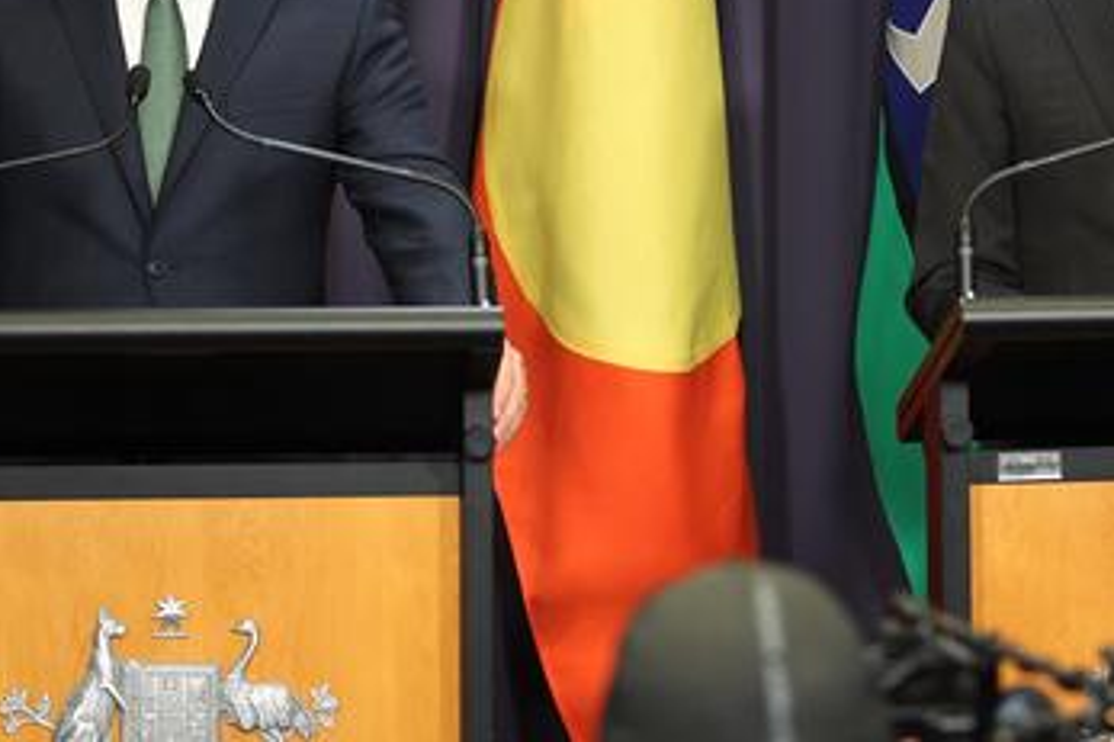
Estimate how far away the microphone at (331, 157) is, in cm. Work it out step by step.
Edges: (190, 87), (491, 298)
Real size parallel to the image plane ≈ 41.5 cm
Apparent size = √((491 − 190)² + (298 − 87)²) = 368 px
Focal length ≈ 6020 px
Distance = focal length × real size ÷ apparent size = 6020 × 41.5 ÷ 368 = 678.9 cm
